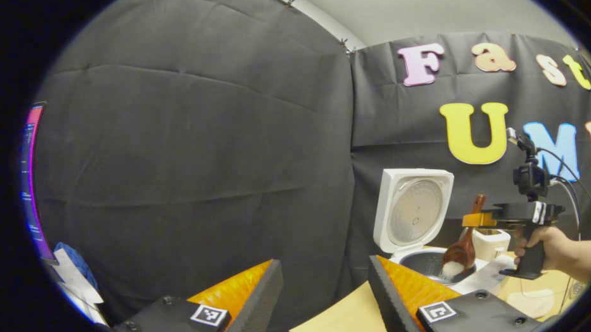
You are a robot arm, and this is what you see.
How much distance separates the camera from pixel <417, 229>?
19.7 in
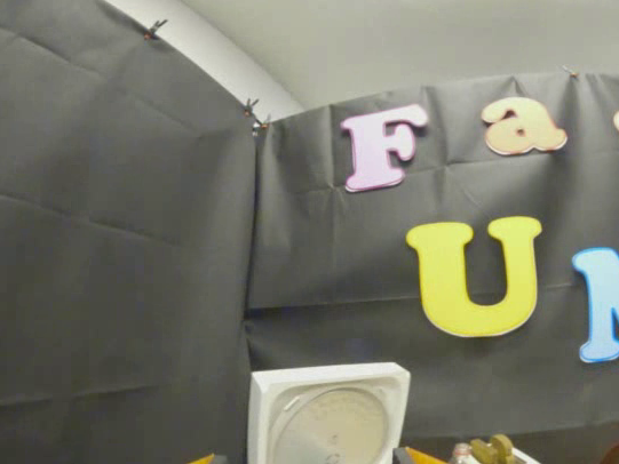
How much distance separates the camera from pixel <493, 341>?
30.3 in
